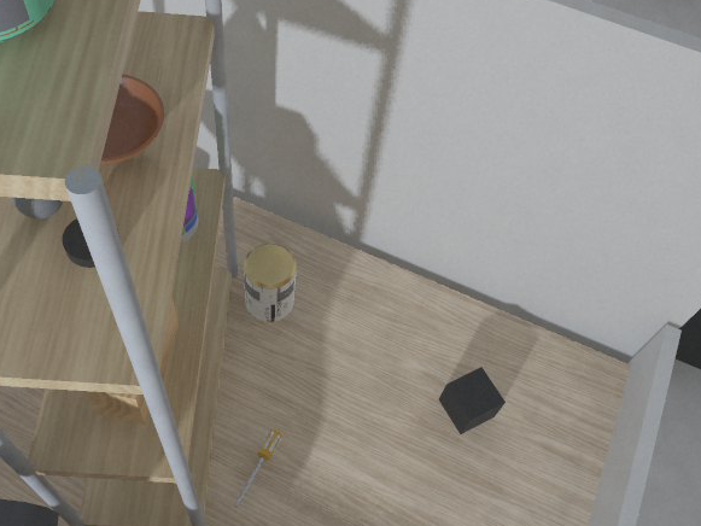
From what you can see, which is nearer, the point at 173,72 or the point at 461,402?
the point at 173,72

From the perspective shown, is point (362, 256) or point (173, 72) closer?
point (173, 72)

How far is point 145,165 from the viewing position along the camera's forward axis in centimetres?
63.0

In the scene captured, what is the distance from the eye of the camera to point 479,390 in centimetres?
103.0

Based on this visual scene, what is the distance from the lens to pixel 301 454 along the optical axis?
1017mm

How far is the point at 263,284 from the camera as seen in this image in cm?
102.4

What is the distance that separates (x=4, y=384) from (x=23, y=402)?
20.98 inches

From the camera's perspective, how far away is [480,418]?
1.03m

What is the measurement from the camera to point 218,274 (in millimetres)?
1131

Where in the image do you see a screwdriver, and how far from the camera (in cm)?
(264, 455), 99.2 cm

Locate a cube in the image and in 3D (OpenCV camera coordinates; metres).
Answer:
(471, 399), at (0.163, 0.185, 1.021)

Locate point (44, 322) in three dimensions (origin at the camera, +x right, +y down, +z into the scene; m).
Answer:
(-0.228, 0.044, 0.546)

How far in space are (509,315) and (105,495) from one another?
2.095ft

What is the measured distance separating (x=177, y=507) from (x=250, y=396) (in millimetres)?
181

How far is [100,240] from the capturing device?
0.35m

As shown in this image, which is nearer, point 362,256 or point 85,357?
point 85,357

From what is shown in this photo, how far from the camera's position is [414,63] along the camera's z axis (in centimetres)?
87.9

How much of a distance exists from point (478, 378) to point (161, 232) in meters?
0.58

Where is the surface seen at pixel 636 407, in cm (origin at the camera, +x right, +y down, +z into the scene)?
(38.3, 19.4, 102.2)

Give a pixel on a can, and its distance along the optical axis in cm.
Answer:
(269,282), 102.5 cm
